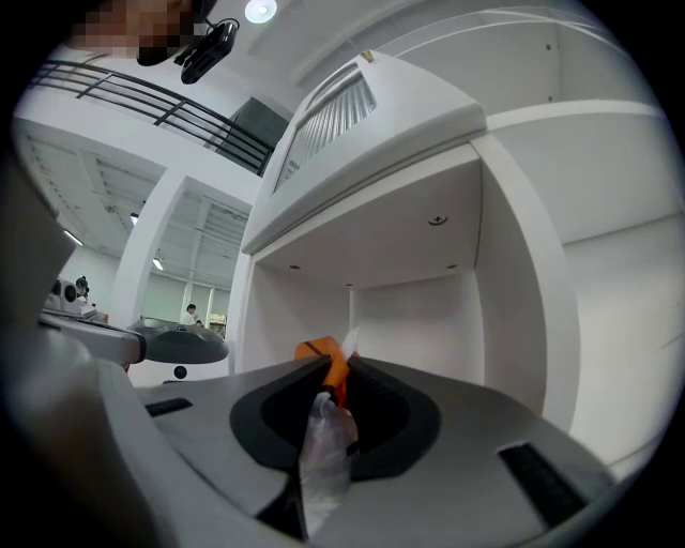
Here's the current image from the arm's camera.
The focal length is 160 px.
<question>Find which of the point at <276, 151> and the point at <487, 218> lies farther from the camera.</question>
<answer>the point at <276, 151></answer>
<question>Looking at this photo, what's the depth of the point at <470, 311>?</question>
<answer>0.208 m</answer>
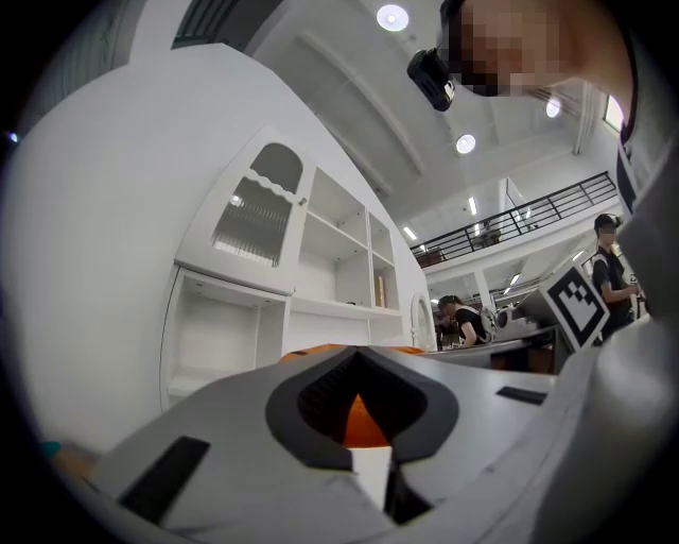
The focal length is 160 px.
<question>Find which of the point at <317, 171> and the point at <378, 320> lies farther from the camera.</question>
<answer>the point at <378, 320></answer>
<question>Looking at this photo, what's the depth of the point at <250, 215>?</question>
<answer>0.384 m</answer>
